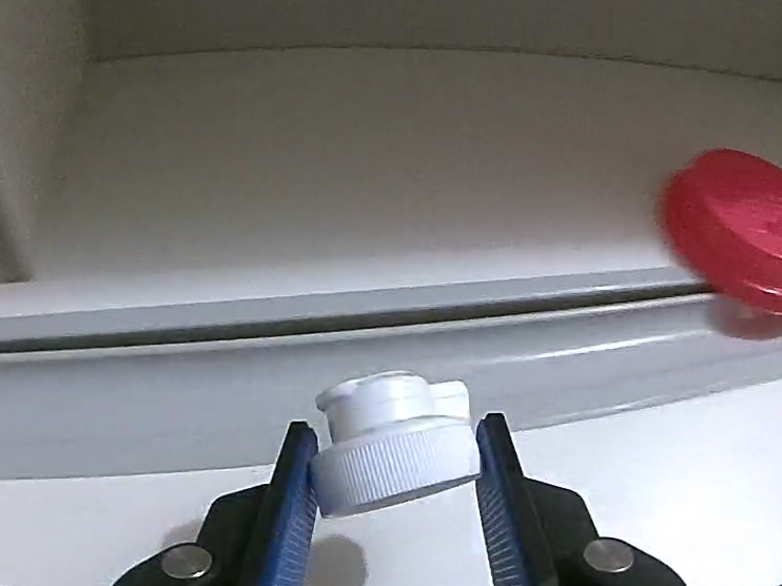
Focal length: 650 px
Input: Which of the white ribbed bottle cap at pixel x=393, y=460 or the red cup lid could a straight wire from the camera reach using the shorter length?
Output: the white ribbed bottle cap
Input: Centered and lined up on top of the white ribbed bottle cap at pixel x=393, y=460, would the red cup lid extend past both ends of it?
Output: yes
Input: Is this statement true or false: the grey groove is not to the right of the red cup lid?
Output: true
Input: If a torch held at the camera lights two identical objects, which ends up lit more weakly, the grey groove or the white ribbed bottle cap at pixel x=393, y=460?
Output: the grey groove
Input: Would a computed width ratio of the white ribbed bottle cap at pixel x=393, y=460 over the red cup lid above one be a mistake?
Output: yes
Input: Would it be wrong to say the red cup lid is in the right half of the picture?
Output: no
